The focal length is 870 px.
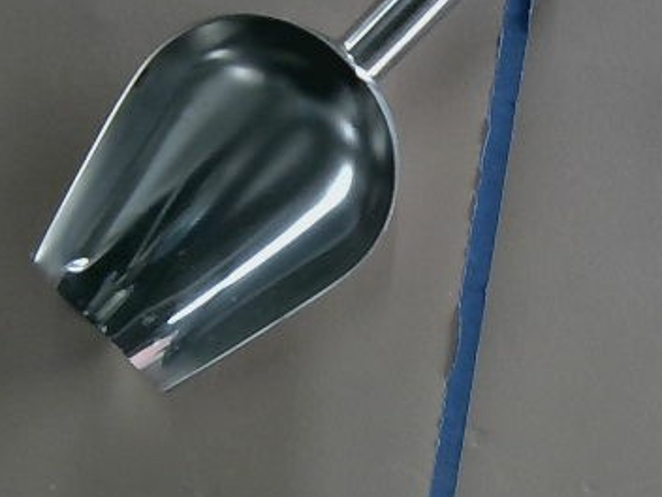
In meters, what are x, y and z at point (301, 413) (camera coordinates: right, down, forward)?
(-0.011, 0.065, 0.348)

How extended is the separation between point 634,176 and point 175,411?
202mm

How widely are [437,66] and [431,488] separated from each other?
16.5cm

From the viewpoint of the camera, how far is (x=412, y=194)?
33.2 centimetres

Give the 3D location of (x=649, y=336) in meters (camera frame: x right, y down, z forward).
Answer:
(0.124, 0.034, 0.326)

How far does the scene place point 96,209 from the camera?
321mm

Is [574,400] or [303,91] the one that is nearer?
[303,91]

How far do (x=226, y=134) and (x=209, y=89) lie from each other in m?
0.016

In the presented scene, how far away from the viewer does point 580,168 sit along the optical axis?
12.67 inches

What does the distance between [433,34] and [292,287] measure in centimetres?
10.7

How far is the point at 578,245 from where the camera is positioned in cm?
32.6

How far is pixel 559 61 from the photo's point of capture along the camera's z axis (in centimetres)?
31.8

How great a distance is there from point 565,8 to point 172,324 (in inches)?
7.31

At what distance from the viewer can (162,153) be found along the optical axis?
0.310 m

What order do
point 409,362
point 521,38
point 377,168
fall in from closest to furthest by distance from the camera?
point 377,168, point 521,38, point 409,362

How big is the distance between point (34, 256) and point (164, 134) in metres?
0.070

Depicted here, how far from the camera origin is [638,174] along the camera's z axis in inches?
12.57

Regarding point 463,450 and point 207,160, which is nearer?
point 207,160

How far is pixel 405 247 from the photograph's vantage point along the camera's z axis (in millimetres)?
336

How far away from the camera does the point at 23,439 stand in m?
0.364

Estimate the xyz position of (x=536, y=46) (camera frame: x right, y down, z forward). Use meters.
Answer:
(0.076, -0.075, 0.318)

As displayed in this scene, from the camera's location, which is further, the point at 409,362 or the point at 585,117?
the point at 409,362

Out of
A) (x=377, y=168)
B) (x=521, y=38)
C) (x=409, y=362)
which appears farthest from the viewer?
(x=409, y=362)
